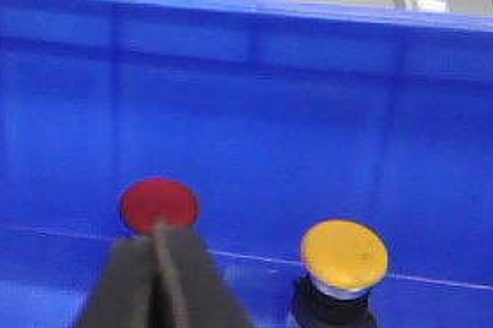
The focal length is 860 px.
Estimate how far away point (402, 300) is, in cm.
45.2
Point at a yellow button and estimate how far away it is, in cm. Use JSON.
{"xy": [342, 251], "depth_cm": 38.1}
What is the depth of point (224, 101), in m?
0.430
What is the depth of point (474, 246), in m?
0.449
